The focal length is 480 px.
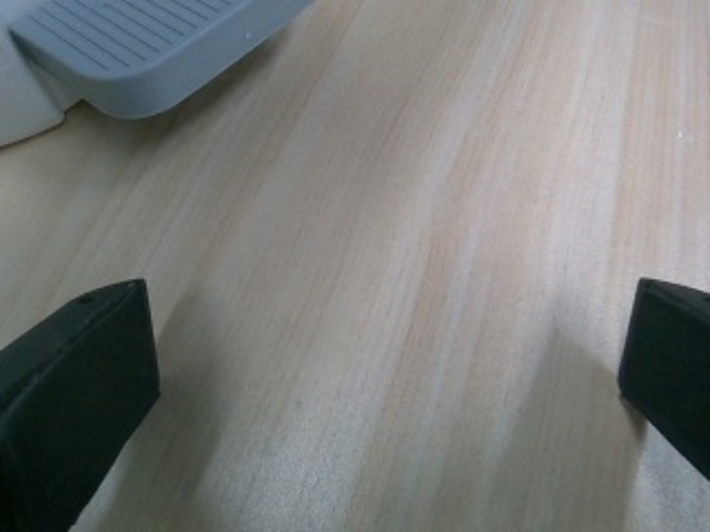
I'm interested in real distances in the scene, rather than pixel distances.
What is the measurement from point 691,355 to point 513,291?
0.038 m

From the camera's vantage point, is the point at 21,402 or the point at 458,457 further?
the point at 458,457

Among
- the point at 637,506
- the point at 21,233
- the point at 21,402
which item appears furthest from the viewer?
the point at 21,233

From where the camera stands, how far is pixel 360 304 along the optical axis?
0.338ft

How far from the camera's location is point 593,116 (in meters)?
0.131

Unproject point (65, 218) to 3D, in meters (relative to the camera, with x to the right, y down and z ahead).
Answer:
(-0.068, -0.011, 0.110)

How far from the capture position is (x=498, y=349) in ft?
0.327

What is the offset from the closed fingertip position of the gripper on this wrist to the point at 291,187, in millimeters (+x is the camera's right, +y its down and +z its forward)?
(-21, -27, 2)

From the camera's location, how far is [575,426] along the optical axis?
93 mm

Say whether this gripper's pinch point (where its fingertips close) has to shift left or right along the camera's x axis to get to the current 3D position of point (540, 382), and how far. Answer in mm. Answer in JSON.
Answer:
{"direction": "right", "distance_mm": 31}

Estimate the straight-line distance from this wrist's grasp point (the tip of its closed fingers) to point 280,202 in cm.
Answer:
3.3

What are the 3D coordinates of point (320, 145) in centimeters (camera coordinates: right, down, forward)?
(-0.9, -3.1, 12.3)

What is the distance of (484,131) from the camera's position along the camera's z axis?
127mm

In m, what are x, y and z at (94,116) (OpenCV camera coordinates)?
(-0.069, -0.040, 0.124)

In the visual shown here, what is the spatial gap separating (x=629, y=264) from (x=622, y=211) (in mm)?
15

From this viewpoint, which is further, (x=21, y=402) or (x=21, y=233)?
(x=21, y=233)

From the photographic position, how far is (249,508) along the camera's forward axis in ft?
0.276

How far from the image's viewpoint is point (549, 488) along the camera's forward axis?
0.289 feet

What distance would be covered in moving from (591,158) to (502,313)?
0.052 meters

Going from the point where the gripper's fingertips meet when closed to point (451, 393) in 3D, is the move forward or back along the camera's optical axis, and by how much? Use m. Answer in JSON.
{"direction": "back", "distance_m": 0.019}

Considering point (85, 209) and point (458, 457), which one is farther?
point (85, 209)

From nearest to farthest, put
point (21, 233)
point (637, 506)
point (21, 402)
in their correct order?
point (21, 402) < point (637, 506) < point (21, 233)

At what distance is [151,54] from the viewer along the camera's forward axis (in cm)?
9.1

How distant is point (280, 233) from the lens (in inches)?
4.34

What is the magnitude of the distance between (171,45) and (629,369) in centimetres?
10.4

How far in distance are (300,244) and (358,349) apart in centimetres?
2.7
